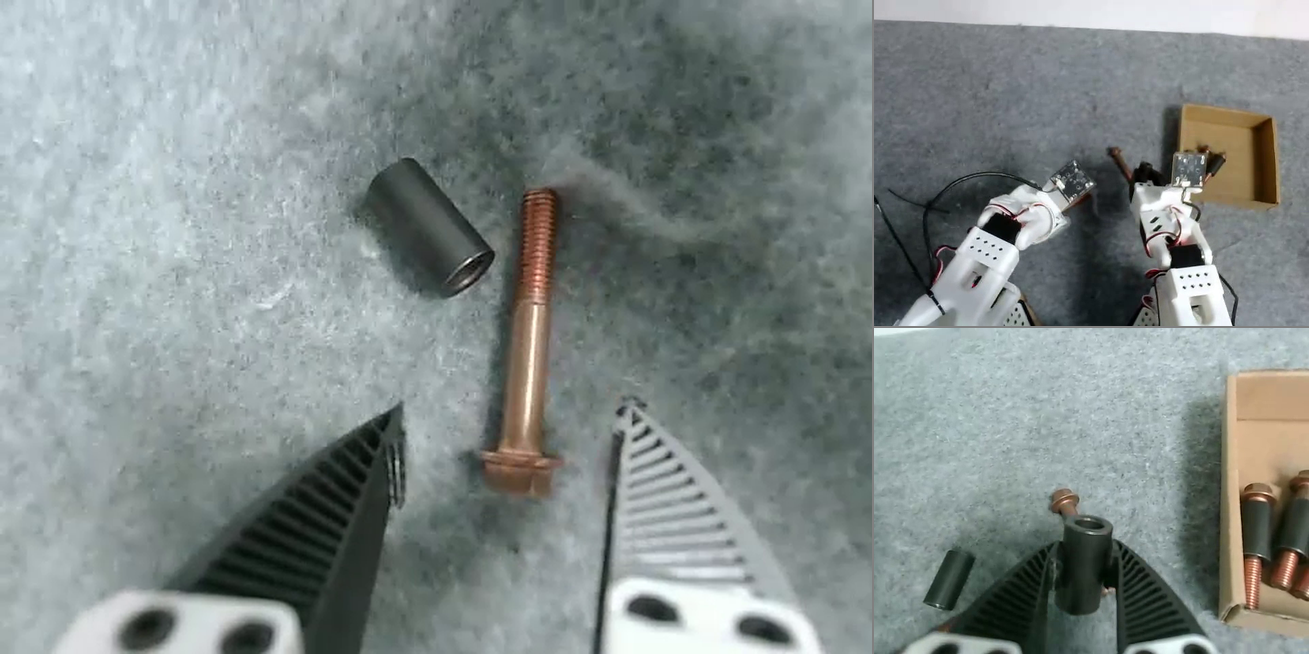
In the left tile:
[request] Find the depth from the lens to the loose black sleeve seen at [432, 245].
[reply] Depth: 15.1 centimeters.
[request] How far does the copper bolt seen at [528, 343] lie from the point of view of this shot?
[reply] About 14.8 centimeters from the camera.
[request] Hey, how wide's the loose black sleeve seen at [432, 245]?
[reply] That'd be about 1.7 centimeters.
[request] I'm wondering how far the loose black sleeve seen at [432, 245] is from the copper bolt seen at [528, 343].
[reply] Estimated: 3.3 centimeters.
